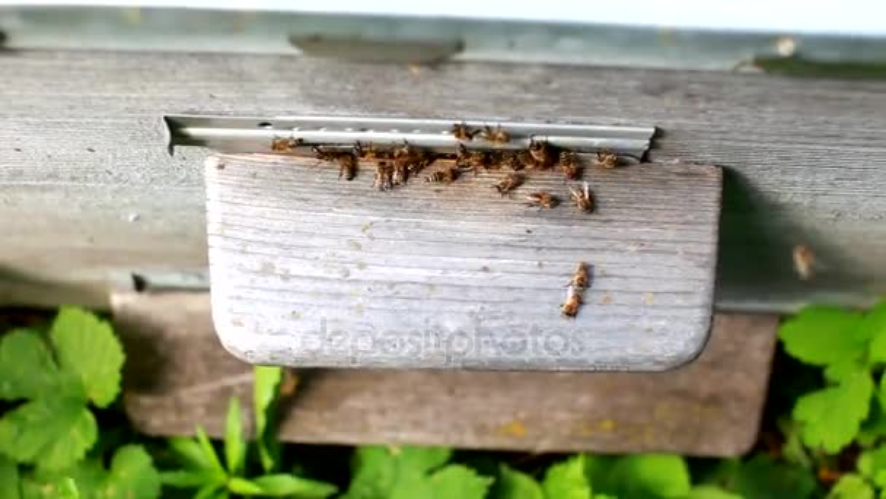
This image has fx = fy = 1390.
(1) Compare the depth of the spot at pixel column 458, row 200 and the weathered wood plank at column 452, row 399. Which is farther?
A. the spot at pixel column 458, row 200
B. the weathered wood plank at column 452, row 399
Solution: B.
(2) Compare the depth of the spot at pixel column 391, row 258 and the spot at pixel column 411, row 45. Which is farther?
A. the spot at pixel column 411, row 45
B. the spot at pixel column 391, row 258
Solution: B.
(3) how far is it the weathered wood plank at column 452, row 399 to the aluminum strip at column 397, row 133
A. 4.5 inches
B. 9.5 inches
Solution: B.
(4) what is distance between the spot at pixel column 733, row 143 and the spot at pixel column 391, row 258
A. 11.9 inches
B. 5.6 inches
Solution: B.
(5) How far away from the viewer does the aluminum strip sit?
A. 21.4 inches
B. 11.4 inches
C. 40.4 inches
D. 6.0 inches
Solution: A.
